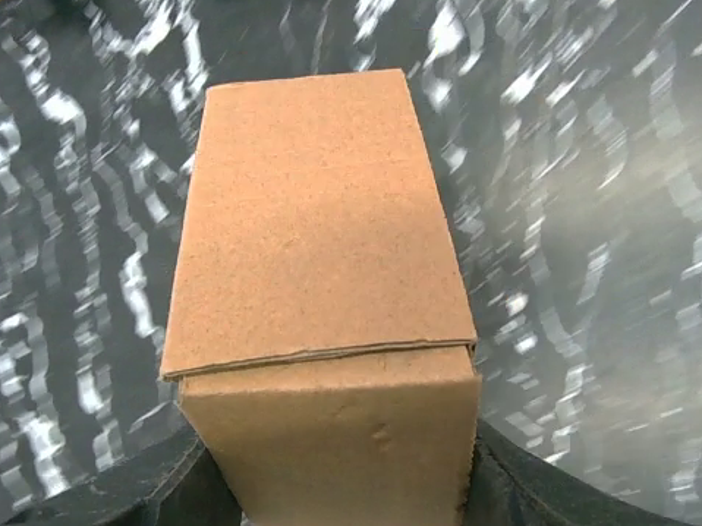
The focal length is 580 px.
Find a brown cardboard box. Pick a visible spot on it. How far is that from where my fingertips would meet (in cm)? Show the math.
Where the fingertips would meet: pixel (347, 412), depth: about 14.9 cm
Brown cardboard box: pixel (321, 336), depth: about 9.3 cm
Ahead = object depth - fingertip depth = 9.3 - 14.9 = -5.6 cm
Right of the fingertips: about -0.3 cm
Down from the fingertips: about -1.9 cm
Straight-line distance = sqrt(ahead^2 + right^2 + down^2) = sqrt((-5.6)^2 + (-0.3)^2 + (-1.9)^2) = 5.9 cm
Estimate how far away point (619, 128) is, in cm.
27.9
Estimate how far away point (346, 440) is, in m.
0.103
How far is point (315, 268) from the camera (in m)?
0.102
